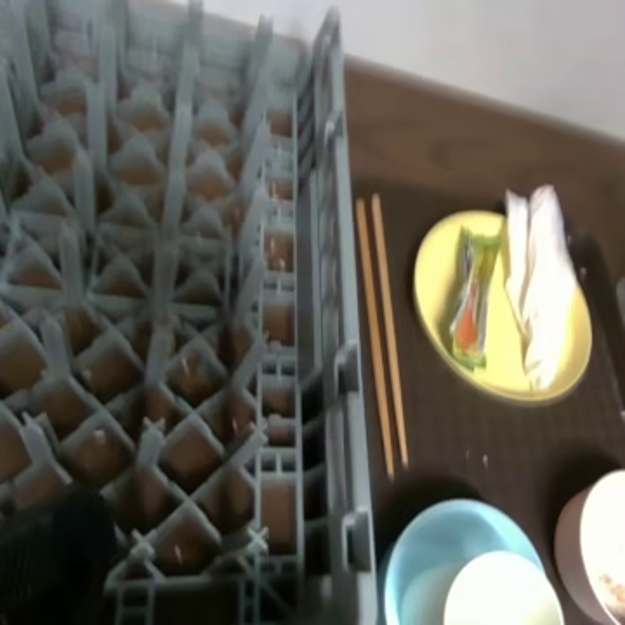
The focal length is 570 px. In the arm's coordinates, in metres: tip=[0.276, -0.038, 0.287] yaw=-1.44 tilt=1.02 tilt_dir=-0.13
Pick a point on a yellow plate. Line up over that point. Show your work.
Yellow plate: pixel (502, 381)
Where the gripper would land: (176, 592)
Error right in the image: about 0.242 m
Error up in the image: about 0.171 m
Image right, in the arm's axes = (cos(yaw), sin(yaw)) = (cos(-1.44), sin(-1.44)) = (0.130, -0.991)
Image up, in the arm's axes = (-sin(yaw), cos(yaw)) = (0.991, 0.130)
Move = error right * image right + error up * image up = 0.242 * (0.130, -0.991) + 0.171 * (0.991, 0.130) = (0.201, -0.218) m
New position = tip + move = (0.276, -0.038) + (0.201, -0.218) = (0.477, -0.256) m
Distance to move = sqrt(0.201^2 + (-0.218)^2) = 0.297 m
Lined up before the move (within 0.02 m)? 0.297 >= 0.02, so no
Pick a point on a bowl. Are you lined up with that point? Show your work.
Bowl: pixel (599, 528)
Where the gripper would land: (176, 592)
Error right in the image: about 0.311 m
Error up in the image: about 0.052 m
Image right, in the arm's axes = (cos(yaw), sin(yaw)) = (cos(-1.44), sin(-1.44)) = (0.130, -0.991)
Image up, in the arm's axes = (-sin(yaw), cos(yaw)) = (0.991, 0.130)
Move = error right * image right + error up * image up = 0.311 * (0.130, -0.991) + 0.052 * (0.991, 0.130) = (0.092, -0.301) m
New position = tip + move = (0.276, -0.038) + (0.092, -0.301) = (0.368, -0.339) m
Distance to move = sqrt(0.092^2 + (-0.301)^2) = 0.315 m
Lined up (within 0.02 m)? 0.315 >= 0.02, so no
